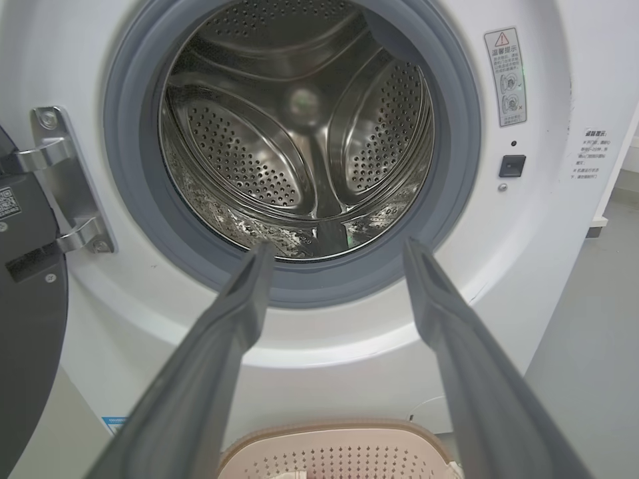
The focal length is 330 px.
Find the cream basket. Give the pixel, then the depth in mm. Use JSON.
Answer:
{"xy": [341, 450], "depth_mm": 450}

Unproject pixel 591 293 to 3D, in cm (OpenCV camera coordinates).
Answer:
(73.0, 14.6, 80.8)

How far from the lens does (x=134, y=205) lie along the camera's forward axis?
31.9 centimetres

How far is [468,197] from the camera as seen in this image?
32.2cm

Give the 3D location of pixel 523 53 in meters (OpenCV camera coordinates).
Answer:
(0.169, -0.155, 0.248)

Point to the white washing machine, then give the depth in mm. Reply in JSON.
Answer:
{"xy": [540, 220], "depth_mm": 310}

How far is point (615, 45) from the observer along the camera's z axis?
0.227 m

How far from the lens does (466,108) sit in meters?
0.270

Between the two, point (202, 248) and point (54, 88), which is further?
point (202, 248)

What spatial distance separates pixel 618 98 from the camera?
248 millimetres

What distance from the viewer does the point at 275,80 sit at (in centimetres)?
61.0

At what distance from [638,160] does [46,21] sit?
192.4cm

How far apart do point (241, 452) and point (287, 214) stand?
18.46 inches

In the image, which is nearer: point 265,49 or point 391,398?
point 391,398

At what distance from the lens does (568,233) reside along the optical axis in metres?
0.319

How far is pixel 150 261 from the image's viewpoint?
0.354 metres

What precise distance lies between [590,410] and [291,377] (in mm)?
569

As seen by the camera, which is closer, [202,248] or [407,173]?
[202,248]

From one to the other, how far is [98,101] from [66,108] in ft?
0.093
